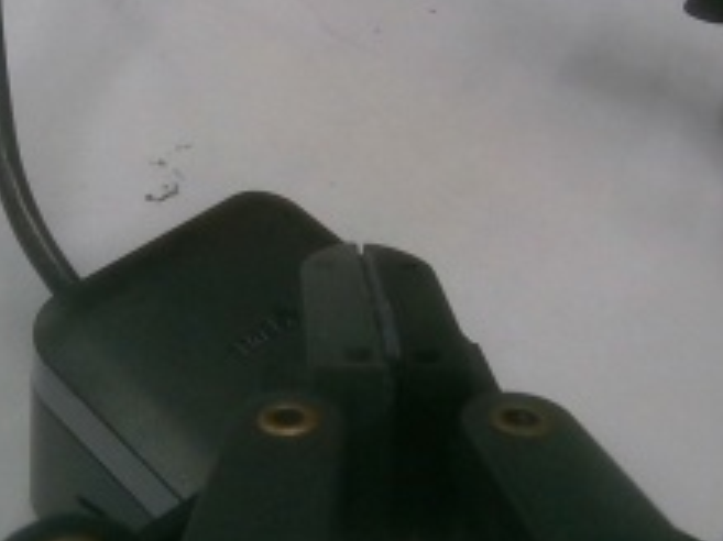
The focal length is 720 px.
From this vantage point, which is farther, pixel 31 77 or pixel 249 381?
pixel 31 77

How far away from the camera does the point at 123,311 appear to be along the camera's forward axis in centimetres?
10.9

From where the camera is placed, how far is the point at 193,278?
119 mm

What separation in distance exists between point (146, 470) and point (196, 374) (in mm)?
17

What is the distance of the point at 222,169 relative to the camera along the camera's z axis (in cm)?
22.6

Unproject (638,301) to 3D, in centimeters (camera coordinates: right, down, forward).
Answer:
(9.6, 1.1, 26.2)

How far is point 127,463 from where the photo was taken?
0.098 metres

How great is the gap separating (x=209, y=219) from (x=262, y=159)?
110mm

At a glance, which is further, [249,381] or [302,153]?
[302,153]

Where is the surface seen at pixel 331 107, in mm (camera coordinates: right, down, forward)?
(-12, -62, 271)

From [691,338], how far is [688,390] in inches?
1.02

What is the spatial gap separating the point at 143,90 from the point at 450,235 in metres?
0.116

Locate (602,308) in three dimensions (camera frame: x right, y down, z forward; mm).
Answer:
(81, 13, 253)

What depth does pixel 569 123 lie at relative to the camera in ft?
1.082

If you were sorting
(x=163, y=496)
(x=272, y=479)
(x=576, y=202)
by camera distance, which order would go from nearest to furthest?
(x=272, y=479) → (x=163, y=496) → (x=576, y=202)

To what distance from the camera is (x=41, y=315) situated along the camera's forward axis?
0.106 meters

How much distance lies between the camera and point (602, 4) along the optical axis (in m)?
0.438

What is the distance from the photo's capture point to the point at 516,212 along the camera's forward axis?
270 mm

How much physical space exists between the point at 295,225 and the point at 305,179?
0.104m

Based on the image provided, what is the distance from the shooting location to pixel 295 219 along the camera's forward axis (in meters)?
0.138

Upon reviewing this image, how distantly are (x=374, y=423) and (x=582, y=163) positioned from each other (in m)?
0.257

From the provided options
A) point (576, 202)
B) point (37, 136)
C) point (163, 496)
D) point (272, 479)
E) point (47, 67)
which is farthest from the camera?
point (576, 202)
